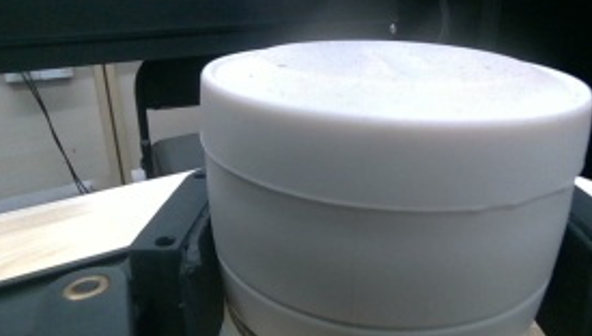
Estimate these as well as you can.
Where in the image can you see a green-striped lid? Green-striped lid not visible
